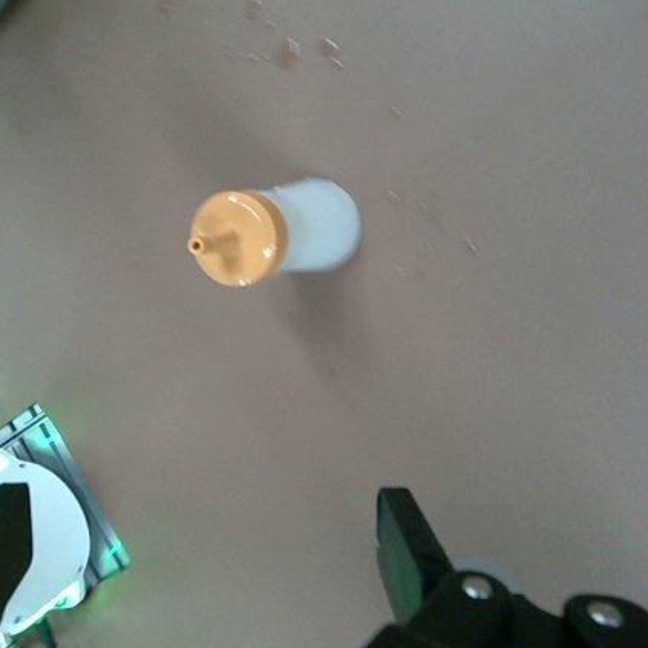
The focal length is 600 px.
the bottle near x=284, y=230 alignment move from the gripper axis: right: 32 millimetres / up: 69 millimetres
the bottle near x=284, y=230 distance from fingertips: 192 millimetres
